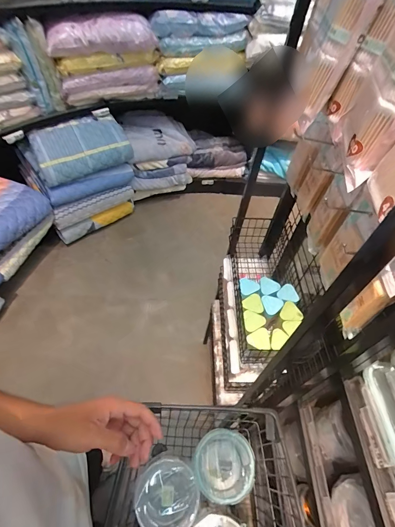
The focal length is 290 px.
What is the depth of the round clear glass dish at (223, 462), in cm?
83.9
